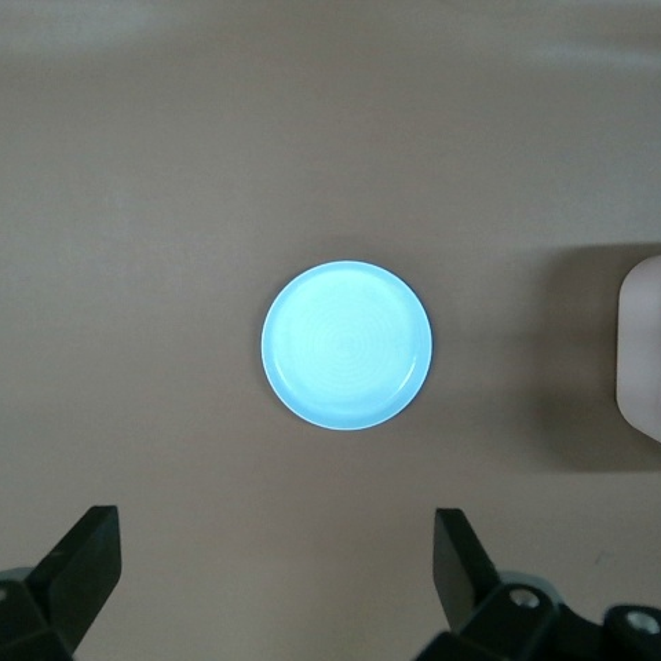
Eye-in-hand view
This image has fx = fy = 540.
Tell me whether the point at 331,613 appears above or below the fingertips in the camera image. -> below
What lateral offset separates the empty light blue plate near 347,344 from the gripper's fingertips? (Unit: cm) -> 5.1 cm right
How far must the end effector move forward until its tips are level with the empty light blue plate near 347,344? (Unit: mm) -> 434 mm
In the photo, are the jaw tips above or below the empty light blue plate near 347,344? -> below
